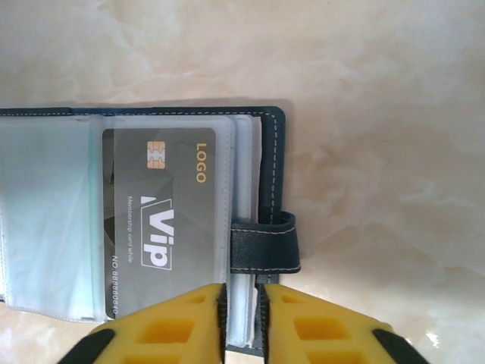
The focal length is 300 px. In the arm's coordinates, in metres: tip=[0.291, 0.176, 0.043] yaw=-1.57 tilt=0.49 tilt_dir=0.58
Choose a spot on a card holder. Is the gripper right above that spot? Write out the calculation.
Card holder: at (258, 254)
Going straight down, the gripper lands at: (260, 274)
Gap right in the picture ≈ 0.000 m
Gap up in the picture ≈ 0.008 m
Picture right, in the arm's axes = (cos(yaw), sin(yaw)) = (cos(-1.57), sin(-1.57)) = (0.001, -1.000)
Picture up, in the arm's axes = (-sin(yaw), cos(yaw)) = (1.000, 0.001)
Move = gap right × picture right + gap up × picture up = 0.000 × (0.001, -1.000) + 0.008 × (1.000, 0.001) = (0.008, 0.000) m
New position = tip + move = (0.291, 0.176) + (0.008, 0.000) = (0.299, 0.176) m
Length of the move = √(0.008² + 0.000²) = 0.008 m
Lined up (within 0.02 m)? 0.008 < 0.02, so yes
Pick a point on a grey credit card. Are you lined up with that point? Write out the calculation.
Grey credit card: at (159, 171)
Going straight down, the gripper lands at: (260, 274)
Gap right in the picture ≈ -0.041 m
Gap up in the picture ≈ 0.040 m
Picture right, in the arm's axes = (cos(yaw), sin(yaw)) = (cos(-1.57), sin(-1.57)) = (0.001, -1.000)
Picture up, in the arm's axes = (-sin(yaw), cos(yaw)) = (1.000, 0.001)
Move = gap right × picture right + gap up × picture up = -0.041 × (0.001, -1.000) + 0.040 × (1.000, 0.001) = (0.040, 0.041) m
New position = tip + move = (0.291, 0.176) + (0.040, 0.041) = (0.331, 0.217) m
Length of the move = √(0.040² + 0.041²) = 0.057 m
Lined up (within 0.02 m)? 0.057 ≥ 0.02, so no
